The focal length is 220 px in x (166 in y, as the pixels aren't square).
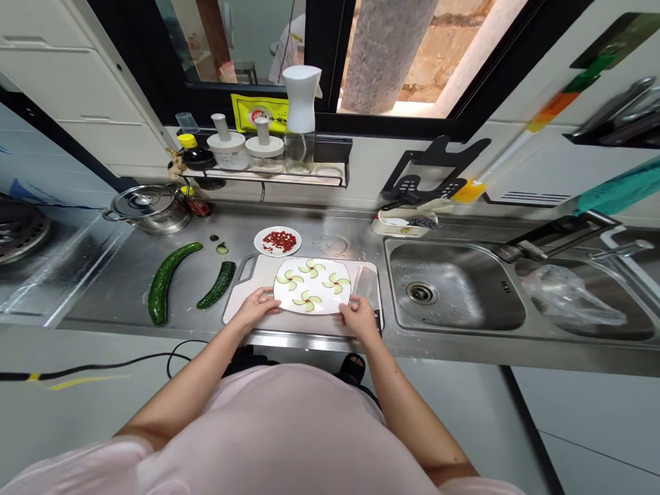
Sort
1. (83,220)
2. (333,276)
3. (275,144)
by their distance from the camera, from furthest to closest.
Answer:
(83,220) > (333,276) > (275,144)

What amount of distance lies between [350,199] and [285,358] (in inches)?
43.54

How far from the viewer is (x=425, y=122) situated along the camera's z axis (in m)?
0.52

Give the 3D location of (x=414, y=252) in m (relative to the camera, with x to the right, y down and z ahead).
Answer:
(0.332, 0.027, 0.935)

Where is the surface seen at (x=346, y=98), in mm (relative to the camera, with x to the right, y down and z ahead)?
(41, -510, 562)

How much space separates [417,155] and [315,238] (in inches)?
15.78

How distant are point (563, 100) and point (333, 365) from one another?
57.16 inches

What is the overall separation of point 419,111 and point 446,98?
0.258ft

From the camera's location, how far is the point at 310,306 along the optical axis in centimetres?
50.5

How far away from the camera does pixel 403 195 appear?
1.976 feet

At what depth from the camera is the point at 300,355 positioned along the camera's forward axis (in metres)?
1.15

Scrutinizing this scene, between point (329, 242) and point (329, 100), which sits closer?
point (329, 100)

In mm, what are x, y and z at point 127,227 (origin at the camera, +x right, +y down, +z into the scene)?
(-670, -88, 633)

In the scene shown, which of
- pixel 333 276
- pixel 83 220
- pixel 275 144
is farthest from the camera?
pixel 83 220

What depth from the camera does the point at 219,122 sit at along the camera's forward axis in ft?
1.21

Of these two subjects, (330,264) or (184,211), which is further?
(184,211)

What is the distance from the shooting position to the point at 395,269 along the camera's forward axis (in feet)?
2.96

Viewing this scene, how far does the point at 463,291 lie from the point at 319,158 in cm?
79.5

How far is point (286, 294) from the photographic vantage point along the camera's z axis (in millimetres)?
514

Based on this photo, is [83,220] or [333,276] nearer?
[333,276]

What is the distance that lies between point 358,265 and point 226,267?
1.213 ft

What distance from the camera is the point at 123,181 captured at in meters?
0.59

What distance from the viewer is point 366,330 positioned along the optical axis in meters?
0.43
